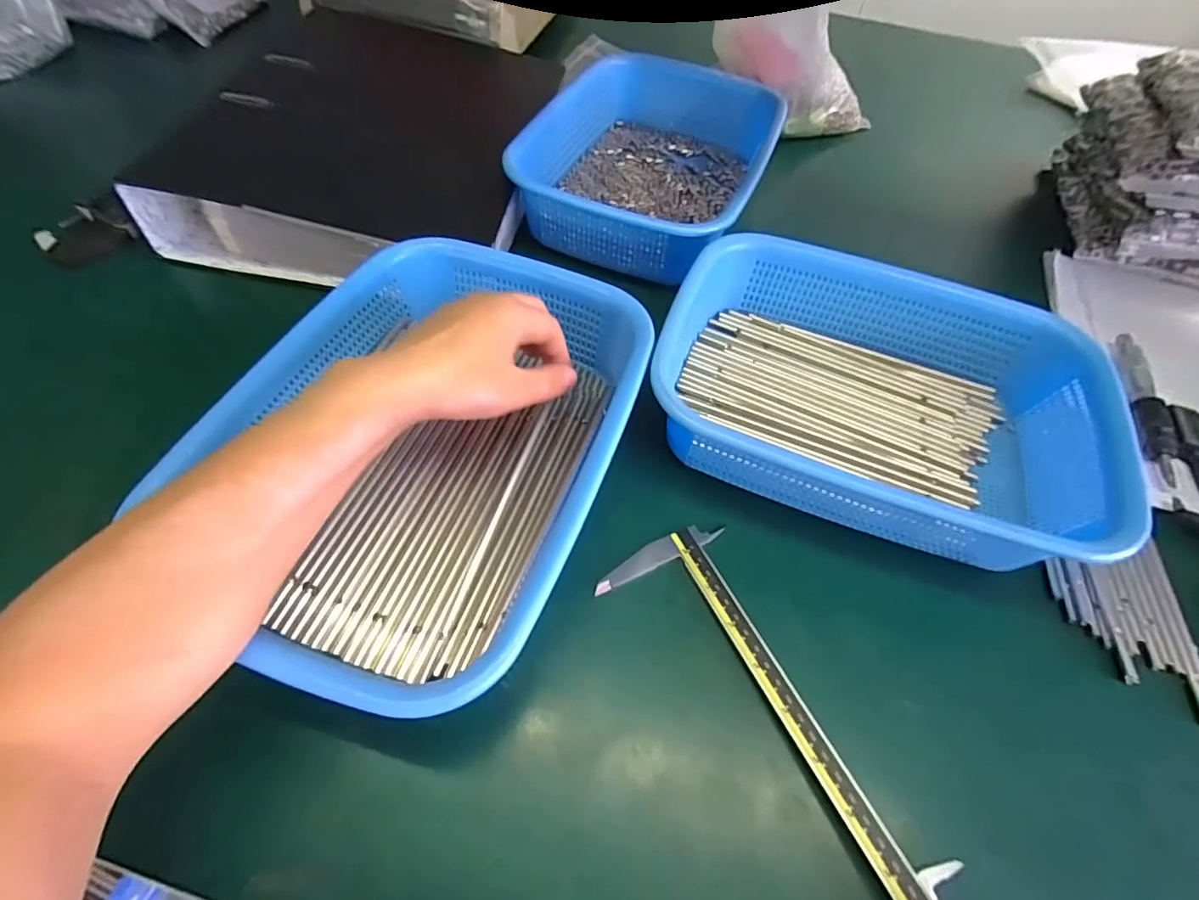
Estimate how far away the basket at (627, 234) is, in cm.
53.2
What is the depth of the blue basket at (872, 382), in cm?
38.2
